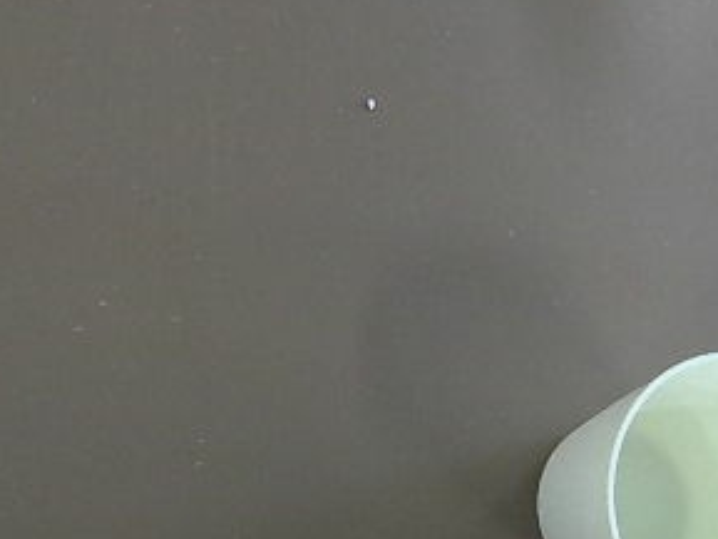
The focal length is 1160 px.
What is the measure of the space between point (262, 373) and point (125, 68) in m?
0.107

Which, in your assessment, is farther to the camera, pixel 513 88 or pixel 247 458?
pixel 513 88

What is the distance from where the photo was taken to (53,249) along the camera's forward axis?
0.356 meters

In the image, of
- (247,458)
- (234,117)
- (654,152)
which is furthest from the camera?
(654,152)

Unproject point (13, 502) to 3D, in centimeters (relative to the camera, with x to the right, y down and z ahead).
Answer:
(-9.9, 6.7, 33.7)

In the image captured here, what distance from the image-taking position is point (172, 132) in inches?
14.64

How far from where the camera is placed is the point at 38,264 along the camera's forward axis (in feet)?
1.162

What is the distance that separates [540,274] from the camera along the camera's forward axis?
15.17 inches

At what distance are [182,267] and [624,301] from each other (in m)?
0.148

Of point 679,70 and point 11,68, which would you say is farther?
point 679,70

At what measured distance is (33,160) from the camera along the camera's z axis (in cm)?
36.1

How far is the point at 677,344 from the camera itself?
0.389 m

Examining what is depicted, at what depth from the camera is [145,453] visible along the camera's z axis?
13.68 inches

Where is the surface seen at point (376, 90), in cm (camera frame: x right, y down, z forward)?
(0.6, -6.0, 38.9)

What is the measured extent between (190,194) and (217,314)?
39mm

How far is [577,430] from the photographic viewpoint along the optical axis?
0.359 meters

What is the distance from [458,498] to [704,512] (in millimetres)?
82

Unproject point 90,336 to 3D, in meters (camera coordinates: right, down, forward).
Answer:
(-0.080, 0.020, 0.352)

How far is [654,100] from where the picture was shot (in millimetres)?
409

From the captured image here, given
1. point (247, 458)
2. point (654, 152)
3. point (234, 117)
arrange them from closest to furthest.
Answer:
point (247, 458)
point (234, 117)
point (654, 152)

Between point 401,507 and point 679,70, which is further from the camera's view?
point 679,70

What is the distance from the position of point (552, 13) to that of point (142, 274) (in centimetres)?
17.1

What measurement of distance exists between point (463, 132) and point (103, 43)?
0.395 feet
